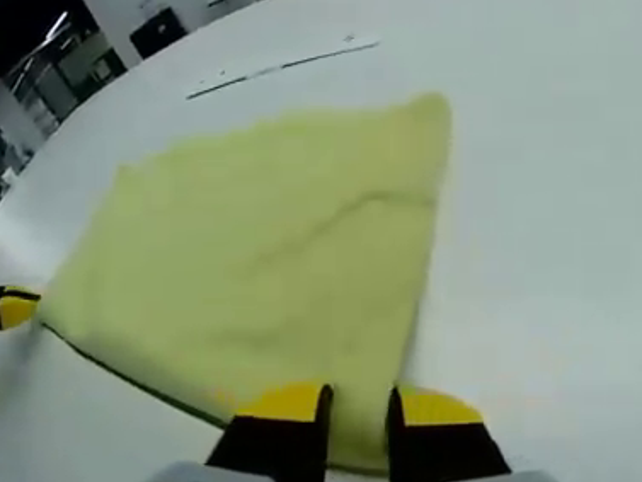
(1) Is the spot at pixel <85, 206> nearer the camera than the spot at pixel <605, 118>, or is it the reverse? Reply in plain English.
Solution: The spot at pixel <605, 118>, I think.
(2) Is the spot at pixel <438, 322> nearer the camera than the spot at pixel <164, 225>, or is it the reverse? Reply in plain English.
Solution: The spot at pixel <438, 322>, I think.
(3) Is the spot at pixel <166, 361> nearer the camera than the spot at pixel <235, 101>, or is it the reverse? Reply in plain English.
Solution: The spot at pixel <166, 361>, I think.
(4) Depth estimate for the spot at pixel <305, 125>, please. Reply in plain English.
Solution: Maybe 258 mm.
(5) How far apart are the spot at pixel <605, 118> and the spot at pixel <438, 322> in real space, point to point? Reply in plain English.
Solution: 160 mm
